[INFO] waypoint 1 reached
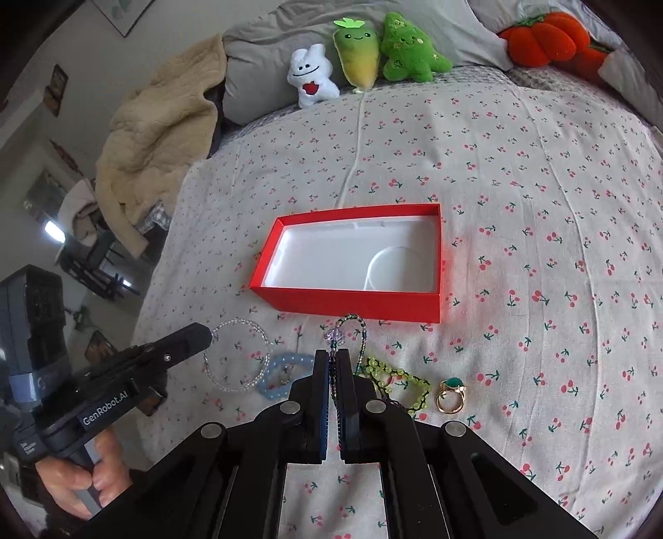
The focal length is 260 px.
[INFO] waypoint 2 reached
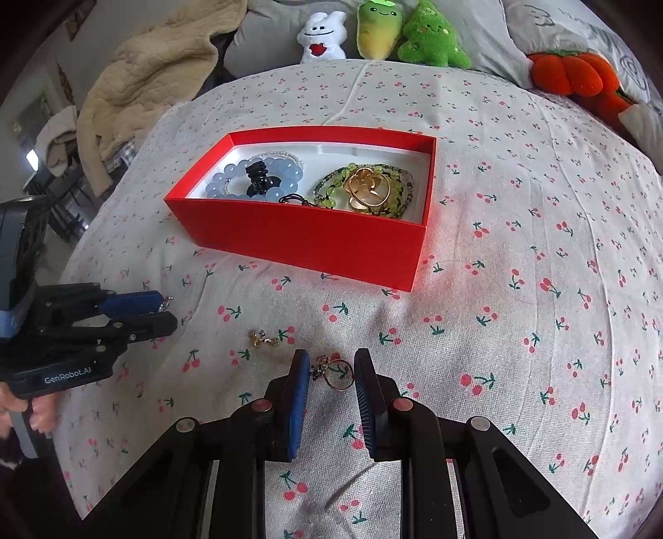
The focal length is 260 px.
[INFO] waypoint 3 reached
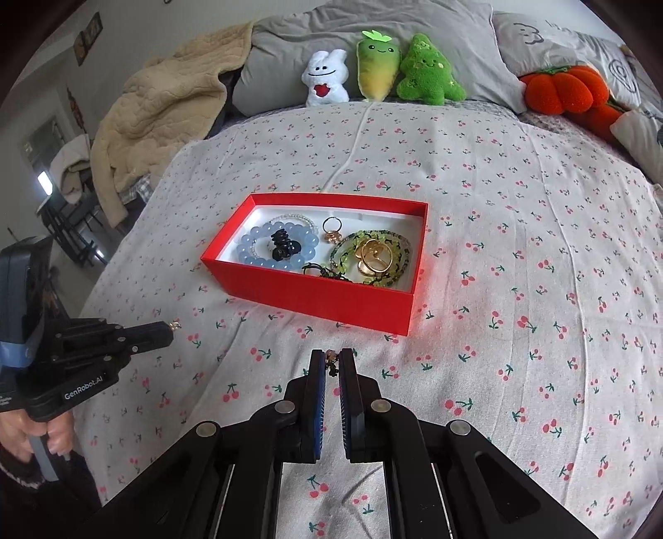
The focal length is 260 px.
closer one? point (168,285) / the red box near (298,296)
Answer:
the red box near (298,296)
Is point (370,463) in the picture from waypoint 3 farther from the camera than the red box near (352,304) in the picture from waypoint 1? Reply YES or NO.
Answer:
NO
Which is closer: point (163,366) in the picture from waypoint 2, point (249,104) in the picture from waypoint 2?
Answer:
point (163,366) in the picture from waypoint 2
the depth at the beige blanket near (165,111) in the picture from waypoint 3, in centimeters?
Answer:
61.5 cm
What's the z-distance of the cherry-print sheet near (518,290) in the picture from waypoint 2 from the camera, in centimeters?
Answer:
13.0 cm
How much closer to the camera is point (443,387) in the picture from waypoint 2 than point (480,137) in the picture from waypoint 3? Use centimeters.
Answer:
17.9 cm
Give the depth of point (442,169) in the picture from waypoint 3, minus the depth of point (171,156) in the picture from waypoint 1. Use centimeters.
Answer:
-42.9 cm
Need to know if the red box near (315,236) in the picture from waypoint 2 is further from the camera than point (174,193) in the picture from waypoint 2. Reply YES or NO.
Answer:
NO
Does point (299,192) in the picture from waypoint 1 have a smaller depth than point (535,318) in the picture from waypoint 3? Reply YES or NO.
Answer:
NO
